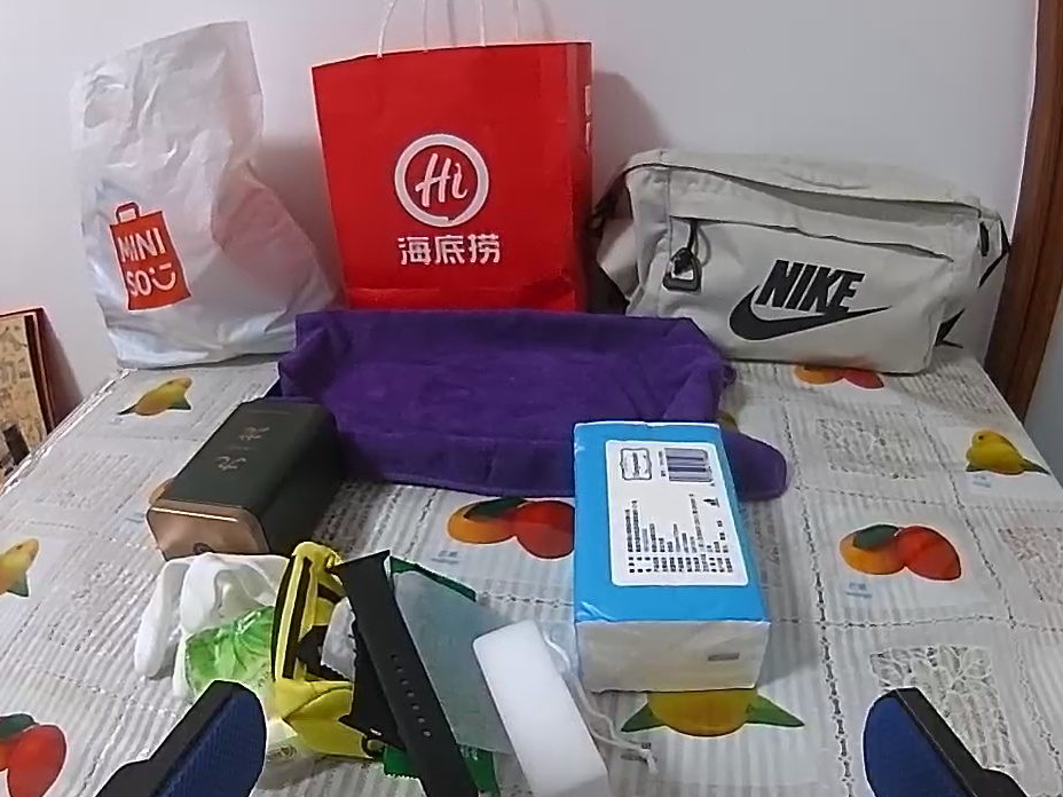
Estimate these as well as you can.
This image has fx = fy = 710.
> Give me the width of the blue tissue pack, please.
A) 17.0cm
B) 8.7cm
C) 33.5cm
B
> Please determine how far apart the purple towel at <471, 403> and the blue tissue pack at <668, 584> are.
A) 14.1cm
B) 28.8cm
B
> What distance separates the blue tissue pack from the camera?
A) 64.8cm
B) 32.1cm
B
